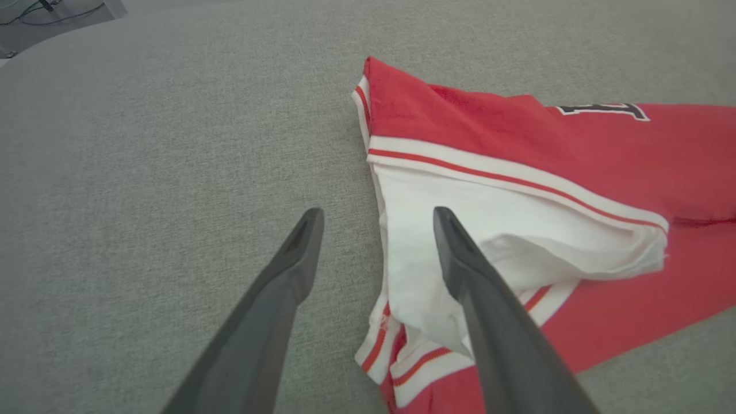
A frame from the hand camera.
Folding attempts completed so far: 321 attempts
### Say the depth of the point at column 140, row 97. (Unit: mm) Reply in plain English.
It's roughly 208 millimeters from the lens.

### Distance of the spot at column 489, row 230 from the lens, in mm? Reply in plain English.
Roughly 150 millimeters.

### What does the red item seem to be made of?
It seems to be made of soft fabric.

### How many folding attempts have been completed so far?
321 attempts have been completed so far.

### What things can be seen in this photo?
A red and white garment with striped trim, a grey surface, two dark gripper fingers and some thin dark cables in the top left corner can be seen.

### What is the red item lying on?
The red item is lying on a grey surface.

